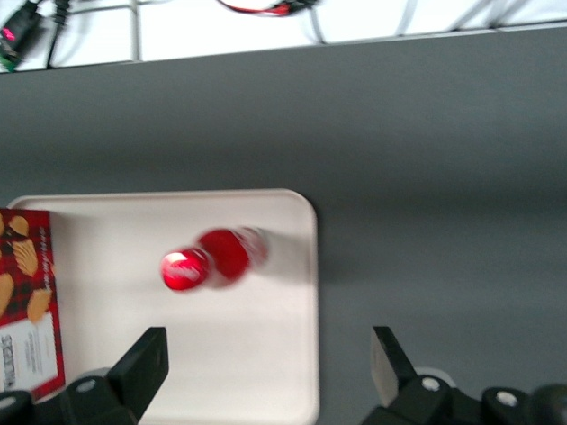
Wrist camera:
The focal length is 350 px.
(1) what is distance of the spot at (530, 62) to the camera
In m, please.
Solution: Around 0.375 m
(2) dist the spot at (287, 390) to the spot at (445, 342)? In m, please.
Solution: Around 0.183 m
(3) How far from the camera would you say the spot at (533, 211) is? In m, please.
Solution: Around 0.369 m
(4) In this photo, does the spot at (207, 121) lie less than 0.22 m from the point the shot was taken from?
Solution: No
